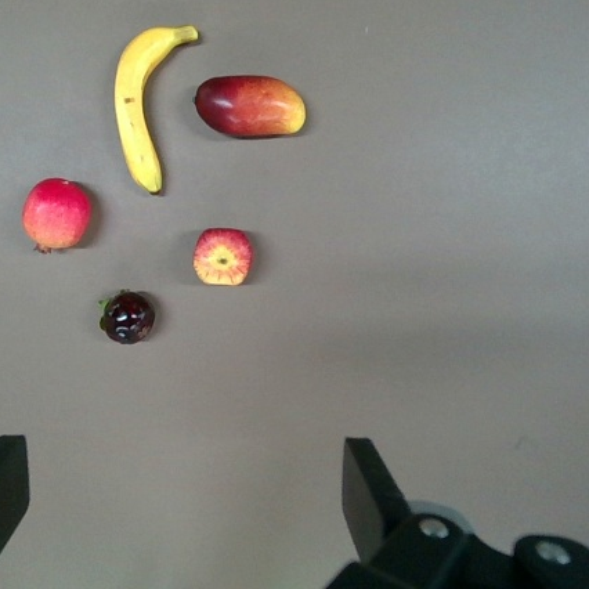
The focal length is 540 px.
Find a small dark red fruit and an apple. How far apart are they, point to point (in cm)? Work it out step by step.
Small dark red fruit: pixel (126, 313), depth ≈ 60.8 cm
Apple: pixel (224, 253), depth ≈ 58.2 cm
Difference across the image ≈ 12.9 cm
Depth difference = 60.8 - 58.2 = 2.6 cm
Straight-line distance = √(difference across the image² + depth difference²) = √(12.9² + 2.6²) = 13.2 cm
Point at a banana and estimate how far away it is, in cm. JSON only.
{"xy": [151, 46], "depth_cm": 58.9}
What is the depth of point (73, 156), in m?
0.641
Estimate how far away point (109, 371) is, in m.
0.668
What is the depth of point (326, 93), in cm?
61.8
